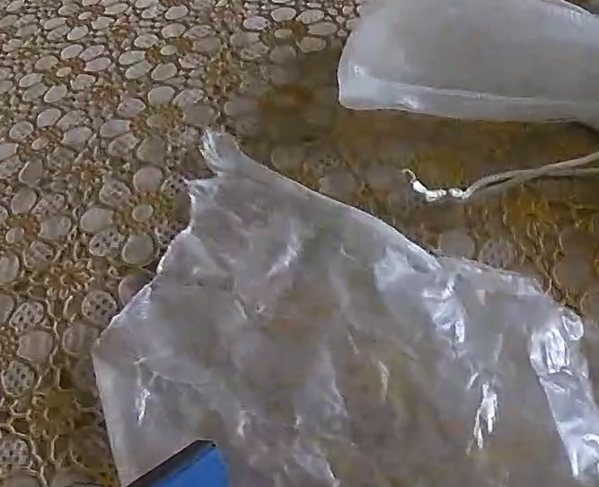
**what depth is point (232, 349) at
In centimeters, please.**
17.6 cm.

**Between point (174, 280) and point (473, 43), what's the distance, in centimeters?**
12.7 cm.

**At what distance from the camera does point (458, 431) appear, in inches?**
6.1 in.

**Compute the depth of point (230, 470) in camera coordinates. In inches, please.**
6.1 in.

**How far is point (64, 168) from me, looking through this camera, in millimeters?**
234 mm.

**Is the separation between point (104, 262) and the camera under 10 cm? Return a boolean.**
False

